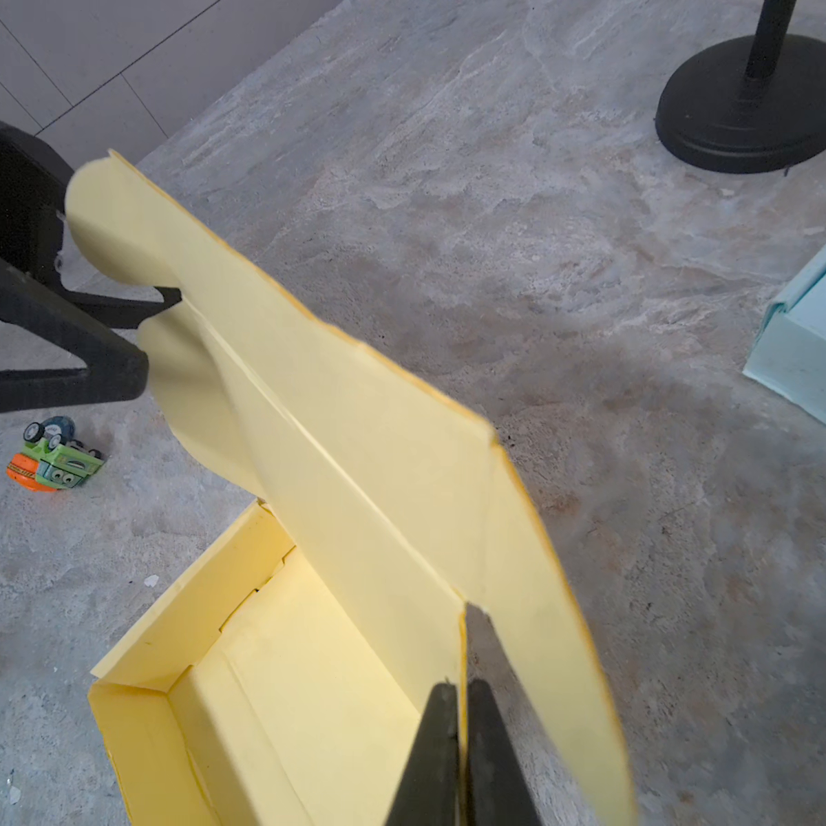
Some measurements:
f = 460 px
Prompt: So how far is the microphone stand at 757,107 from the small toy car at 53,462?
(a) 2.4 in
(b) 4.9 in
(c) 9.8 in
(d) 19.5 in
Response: d

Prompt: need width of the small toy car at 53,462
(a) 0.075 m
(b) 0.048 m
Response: b

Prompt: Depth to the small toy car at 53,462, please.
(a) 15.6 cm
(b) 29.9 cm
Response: b

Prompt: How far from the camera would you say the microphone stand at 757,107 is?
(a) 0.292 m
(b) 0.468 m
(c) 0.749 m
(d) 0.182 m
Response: a

